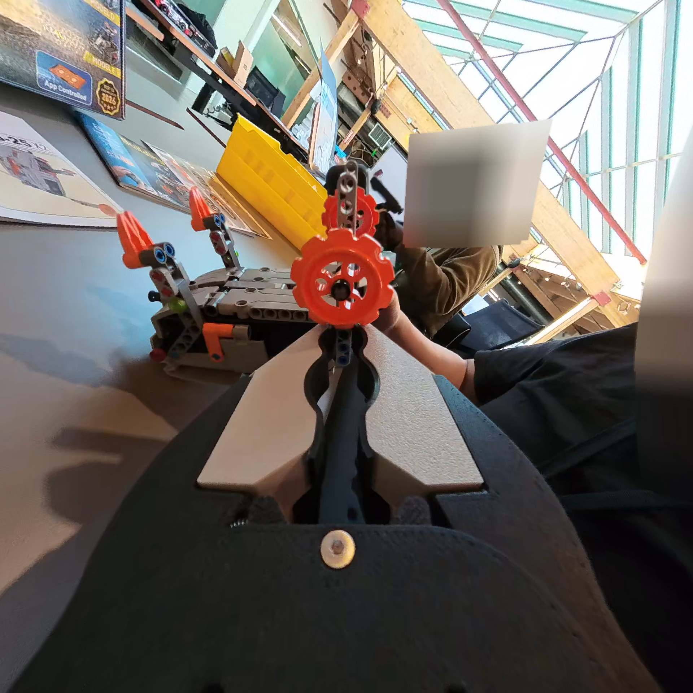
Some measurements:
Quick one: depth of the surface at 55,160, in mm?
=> approx. 242mm
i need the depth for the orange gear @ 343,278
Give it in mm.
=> approx. 108mm
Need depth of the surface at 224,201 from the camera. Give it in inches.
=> approx. 18.1in
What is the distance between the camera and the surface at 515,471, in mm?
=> approx. 66mm
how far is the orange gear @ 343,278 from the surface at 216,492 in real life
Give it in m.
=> approx. 0.077m
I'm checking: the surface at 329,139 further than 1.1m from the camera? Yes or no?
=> yes
